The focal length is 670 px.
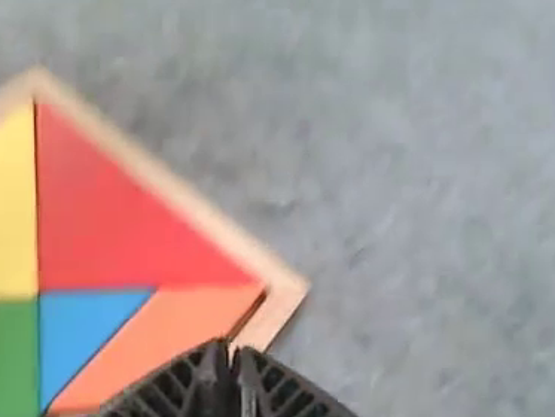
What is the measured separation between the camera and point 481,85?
0.313 m

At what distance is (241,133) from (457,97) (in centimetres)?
10.7

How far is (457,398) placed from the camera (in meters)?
0.231

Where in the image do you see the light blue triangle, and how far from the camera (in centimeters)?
(81, 337), 19.4 centimeters

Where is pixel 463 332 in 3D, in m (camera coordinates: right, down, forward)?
(0.069, 0.046, 0.245)

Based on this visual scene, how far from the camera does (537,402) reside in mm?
241

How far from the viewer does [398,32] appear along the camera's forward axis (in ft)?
1.026

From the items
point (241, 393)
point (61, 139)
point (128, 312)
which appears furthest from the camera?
point (61, 139)

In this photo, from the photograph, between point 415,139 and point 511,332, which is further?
point 415,139

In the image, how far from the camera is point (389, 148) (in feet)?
0.913

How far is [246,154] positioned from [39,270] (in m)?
0.089

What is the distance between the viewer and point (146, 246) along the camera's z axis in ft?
0.700

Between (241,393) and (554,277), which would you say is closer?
(241,393)

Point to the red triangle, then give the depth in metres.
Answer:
(110, 218), 0.214 metres

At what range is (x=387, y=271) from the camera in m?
0.248

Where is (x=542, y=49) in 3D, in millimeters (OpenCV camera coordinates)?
(132, -79, 339)

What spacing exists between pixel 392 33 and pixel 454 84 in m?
0.037

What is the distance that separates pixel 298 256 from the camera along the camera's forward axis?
0.785 ft

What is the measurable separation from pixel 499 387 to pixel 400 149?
0.102 m
